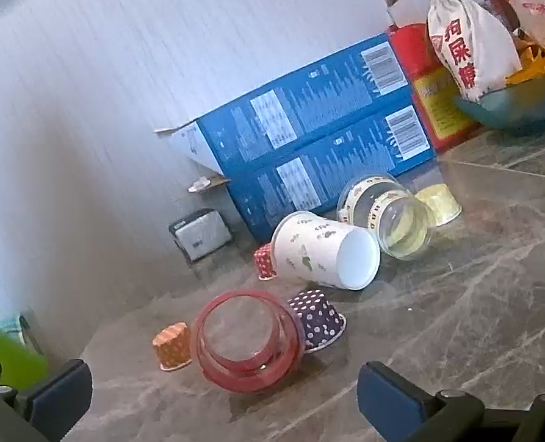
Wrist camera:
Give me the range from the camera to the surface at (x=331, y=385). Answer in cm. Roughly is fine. ~26 centimetres
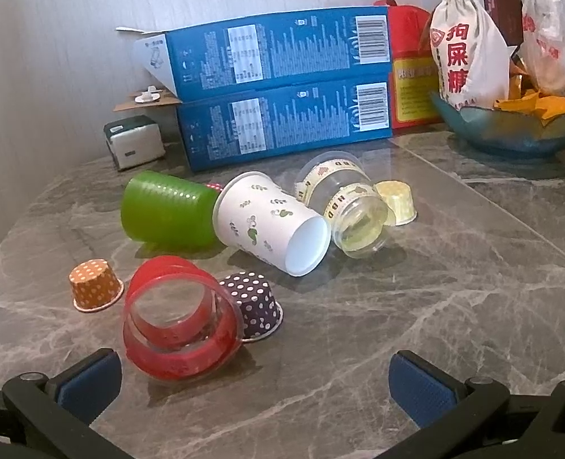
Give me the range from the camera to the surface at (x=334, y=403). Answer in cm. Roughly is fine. ~22 centimetres
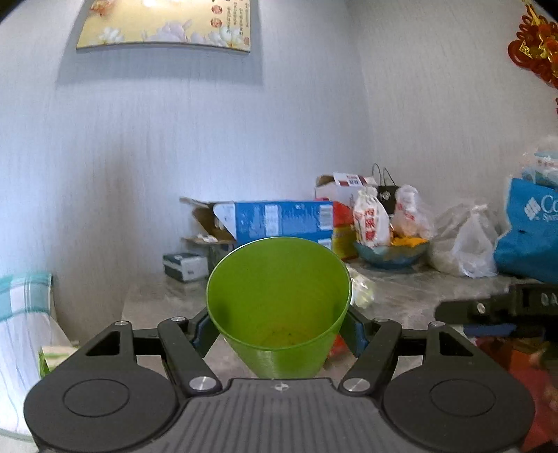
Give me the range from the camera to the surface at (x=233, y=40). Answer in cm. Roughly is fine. ~73 centimetres
